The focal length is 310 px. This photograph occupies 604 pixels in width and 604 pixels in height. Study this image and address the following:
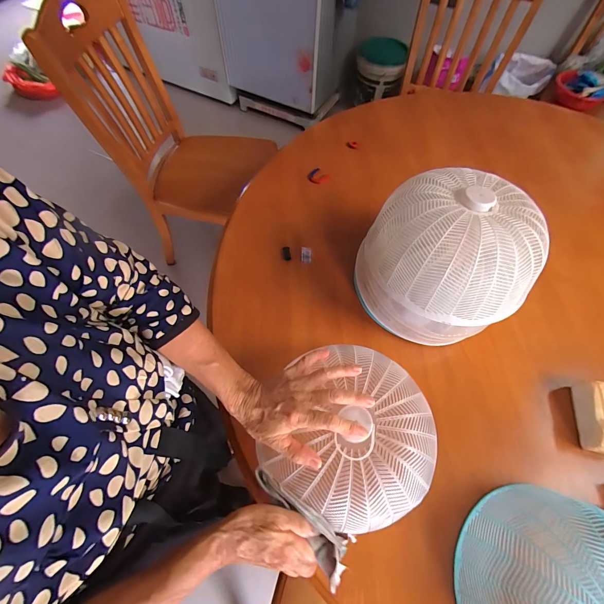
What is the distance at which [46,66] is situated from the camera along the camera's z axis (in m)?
0.741

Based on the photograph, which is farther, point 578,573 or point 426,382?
point 426,382

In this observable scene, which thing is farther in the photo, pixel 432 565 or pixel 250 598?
pixel 250 598

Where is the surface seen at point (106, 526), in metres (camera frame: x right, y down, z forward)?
(-0.147, 0.168, 0.235)

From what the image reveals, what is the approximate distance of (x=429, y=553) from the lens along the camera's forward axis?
0.405 metres

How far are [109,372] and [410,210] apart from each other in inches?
15.56

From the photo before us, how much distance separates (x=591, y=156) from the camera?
0.731 meters

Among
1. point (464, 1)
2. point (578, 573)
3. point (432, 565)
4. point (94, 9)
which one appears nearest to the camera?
point (578, 573)

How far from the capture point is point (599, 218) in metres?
0.679

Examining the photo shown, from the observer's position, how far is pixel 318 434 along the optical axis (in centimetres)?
36.6

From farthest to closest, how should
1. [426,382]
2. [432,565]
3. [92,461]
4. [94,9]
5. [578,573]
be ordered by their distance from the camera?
1. [94,9]
2. [426,382]
3. [432,565]
4. [578,573]
5. [92,461]

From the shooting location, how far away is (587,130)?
2.504ft

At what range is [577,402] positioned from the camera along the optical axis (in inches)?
18.81

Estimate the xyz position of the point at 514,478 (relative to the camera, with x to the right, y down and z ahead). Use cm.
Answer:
(30.4, 25.3, 44.9)

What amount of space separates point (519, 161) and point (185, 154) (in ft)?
3.725

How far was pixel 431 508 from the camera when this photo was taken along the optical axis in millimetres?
431

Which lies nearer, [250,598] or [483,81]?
[250,598]

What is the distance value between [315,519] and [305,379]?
14.8 centimetres

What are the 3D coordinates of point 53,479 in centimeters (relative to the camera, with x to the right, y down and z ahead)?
(-15.5, 11.1, 19.6)

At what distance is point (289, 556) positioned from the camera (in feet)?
1.066

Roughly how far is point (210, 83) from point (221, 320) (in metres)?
2.036

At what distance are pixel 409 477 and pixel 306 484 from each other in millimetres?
117
